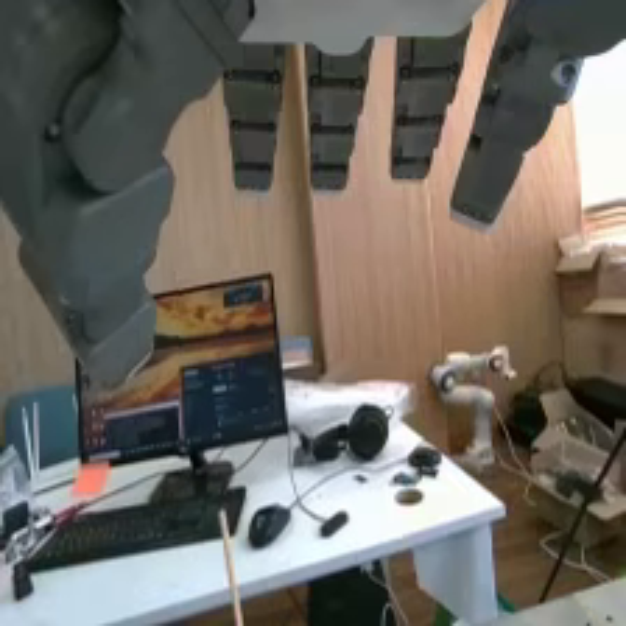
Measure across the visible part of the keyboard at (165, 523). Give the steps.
Physical size ≈ 41.9 cm
Endpoints: (42, 546), (237, 511)
Size in pixels = √((237 - 42)² + (546 - 511)²) = 198 px
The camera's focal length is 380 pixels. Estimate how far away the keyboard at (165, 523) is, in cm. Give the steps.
Depth = focal length · physical size / size in pixels = 380 · 41.9 / 198 = 80.4 cm
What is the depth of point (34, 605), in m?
0.667
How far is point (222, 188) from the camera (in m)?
2.574
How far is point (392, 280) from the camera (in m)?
2.559
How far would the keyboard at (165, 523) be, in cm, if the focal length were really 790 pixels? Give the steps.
Depth = focal length · physical size / size in pixels = 790 · 41.9 / 198 = 167.2 cm
